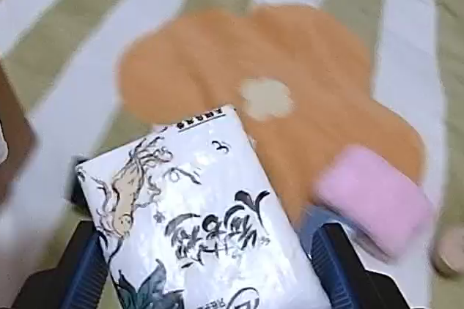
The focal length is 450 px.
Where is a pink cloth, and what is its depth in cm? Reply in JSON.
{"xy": [375, 202], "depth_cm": 28.4}
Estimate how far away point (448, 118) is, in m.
0.349
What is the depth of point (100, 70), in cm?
39.3
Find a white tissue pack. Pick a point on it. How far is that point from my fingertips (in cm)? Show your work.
Where the fingertips would meet: at (209, 244), depth ≈ 12.9 cm
White tissue pack: at (207, 242), depth ≈ 10.2 cm
Ahead = object depth - fingertip depth = 10.2 - 12.9 = -2.7 cm
Right of the fingertips ≈ -0.1 cm
Down from the fingertips ≈ -0.8 cm
Straight-line distance = √(ahead² + right² + down²) = √((-2.7)² + (-0.1)² + (-0.8)²) = 2.8 cm
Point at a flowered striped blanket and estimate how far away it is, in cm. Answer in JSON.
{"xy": [463, 28], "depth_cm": 45.8}
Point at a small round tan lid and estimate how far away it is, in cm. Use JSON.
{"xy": [459, 250], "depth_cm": 27.2}
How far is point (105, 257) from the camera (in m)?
0.105
